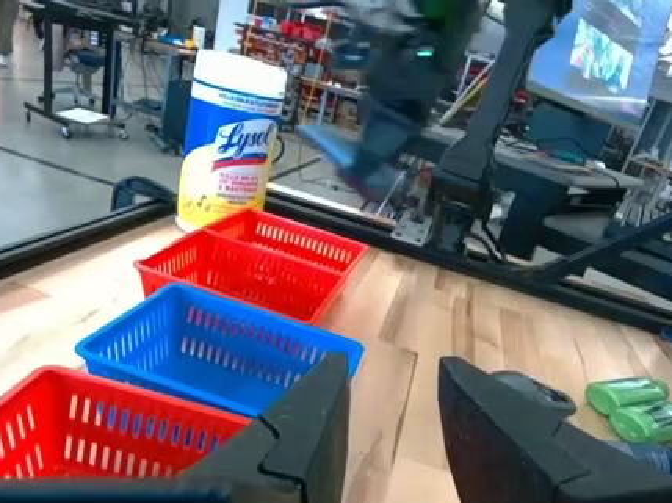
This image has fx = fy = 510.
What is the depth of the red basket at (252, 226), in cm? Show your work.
Real span ≈ 15.0 cm
Edge pixels: (226, 218), (357, 260)
Span in pixels = √((357 − 226)² + (260 − 218)²) = 138 px
Distance = focal length × real span / span in pixels = 510 × 15.0 / 138 = 55.4 cm
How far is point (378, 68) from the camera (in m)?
0.441
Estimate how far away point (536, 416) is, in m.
0.075
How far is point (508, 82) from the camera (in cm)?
66.4
